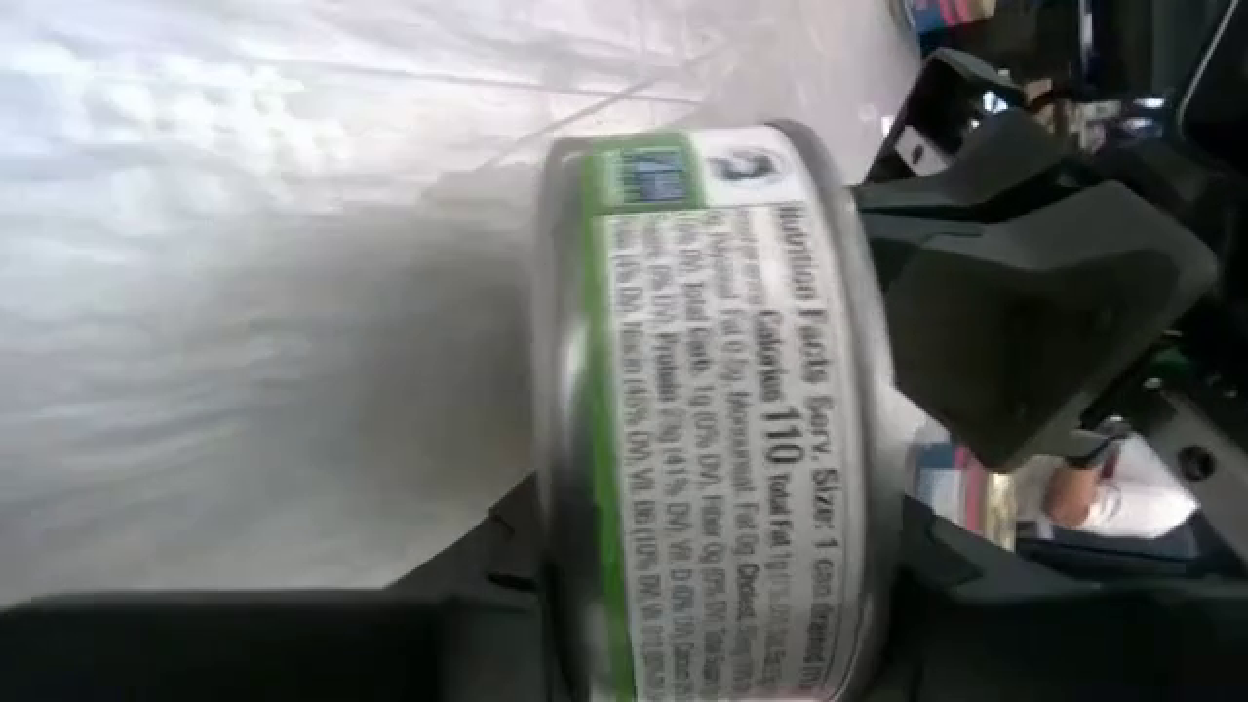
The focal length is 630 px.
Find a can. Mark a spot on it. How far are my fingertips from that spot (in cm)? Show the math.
Where the fingertips would meet: pixel (688, 467), depth ~ 11.0 cm
Can: pixel (722, 480), depth ~ 6.0 cm
Ahead = object depth - fingertip depth = 6.0 - 11.0 = -5.0 cm
Right of the fingertips ~ -0.1 cm
Down from the fingertips ~ -0.7 cm
Distance = sqrt(ahead**2 + right**2 + down**2) = sqrt((-5.0)**2 + (-0.1)**2 + (-0.7)**2) = 5.0 cm
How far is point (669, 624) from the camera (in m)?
0.062
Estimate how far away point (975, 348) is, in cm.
12.4
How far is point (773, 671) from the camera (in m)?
0.064
